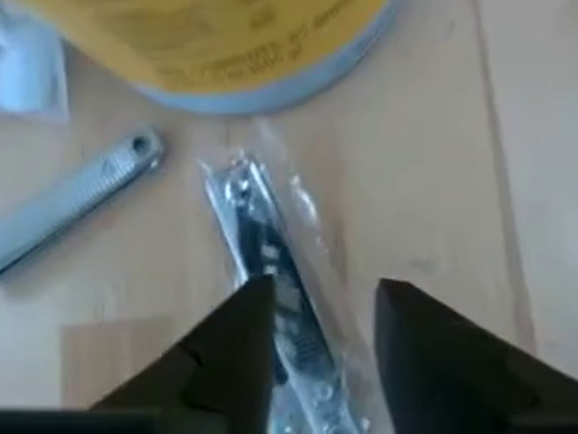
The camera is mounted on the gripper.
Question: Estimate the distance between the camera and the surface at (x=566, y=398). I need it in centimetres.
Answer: 6.3 centimeters from the camera.

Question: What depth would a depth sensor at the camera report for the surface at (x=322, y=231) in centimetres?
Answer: The depth is 15.4 centimeters.

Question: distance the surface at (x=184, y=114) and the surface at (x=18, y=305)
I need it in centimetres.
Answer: It comes to 8.0 centimeters.

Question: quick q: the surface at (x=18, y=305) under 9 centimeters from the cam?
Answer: no

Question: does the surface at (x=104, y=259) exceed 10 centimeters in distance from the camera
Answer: yes

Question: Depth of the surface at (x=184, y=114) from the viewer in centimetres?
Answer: It's roughly 16.9 centimeters from the lens.

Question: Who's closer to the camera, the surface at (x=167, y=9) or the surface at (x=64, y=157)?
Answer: I'd say the surface at (x=167, y=9).

